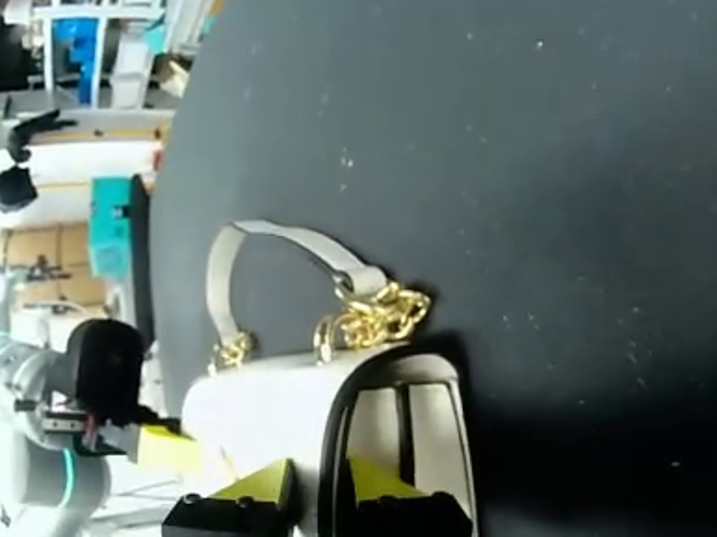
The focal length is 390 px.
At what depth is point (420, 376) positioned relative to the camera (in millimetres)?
111

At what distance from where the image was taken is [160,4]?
6.652 feet

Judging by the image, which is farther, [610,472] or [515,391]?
[515,391]

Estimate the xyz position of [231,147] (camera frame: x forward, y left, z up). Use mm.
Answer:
(288, 97, 97)

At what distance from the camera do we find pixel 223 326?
0.910 ft

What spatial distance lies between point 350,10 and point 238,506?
196mm

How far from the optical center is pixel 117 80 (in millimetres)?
2591

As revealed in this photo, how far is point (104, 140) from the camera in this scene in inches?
109.25

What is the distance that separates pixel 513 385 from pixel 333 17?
0.180 metres

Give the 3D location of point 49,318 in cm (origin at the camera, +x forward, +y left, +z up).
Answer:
(169.6, 171.9, -23.6)

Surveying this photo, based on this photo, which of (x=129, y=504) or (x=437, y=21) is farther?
(x=129, y=504)

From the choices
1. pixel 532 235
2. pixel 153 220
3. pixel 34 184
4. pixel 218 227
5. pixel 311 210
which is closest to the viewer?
pixel 532 235

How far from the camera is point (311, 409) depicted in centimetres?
10.1

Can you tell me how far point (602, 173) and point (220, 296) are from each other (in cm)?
26.9

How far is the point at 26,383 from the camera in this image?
254 mm

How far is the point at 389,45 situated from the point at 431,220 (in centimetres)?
7.4

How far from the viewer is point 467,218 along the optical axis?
11.4 centimetres

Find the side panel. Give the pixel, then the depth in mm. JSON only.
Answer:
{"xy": [417, 428], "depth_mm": 108}
